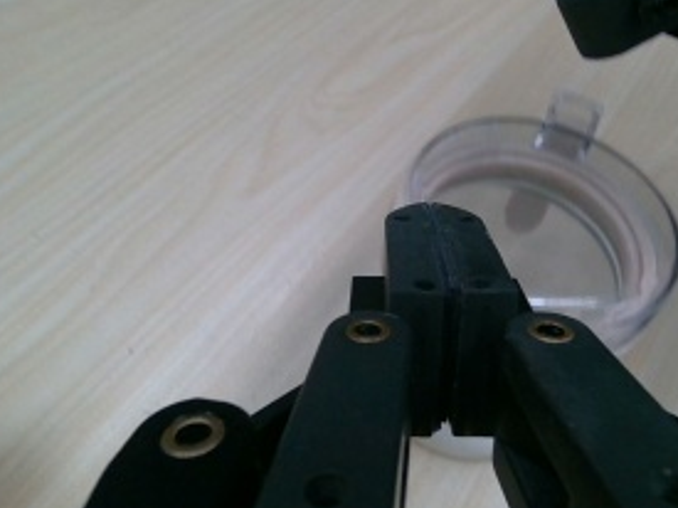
In the depth comparison of the spot at x=346, y=247 and the spot at x=159, y=114, the closer one is the spot at x=346, y=247.
In the depth comparison of the spot at x=53, y=25 and the spot at x=358, y=122, the closer one is the spot at x=358, y=122.
In the depth comparison of the spot at x=558, y=376 and the spot at x=107, y=141, the closer one is the spot at x=558, y=376.
Seen from the camera, the spot at x=92, y=474 lies at a depth of 20.5 cm.
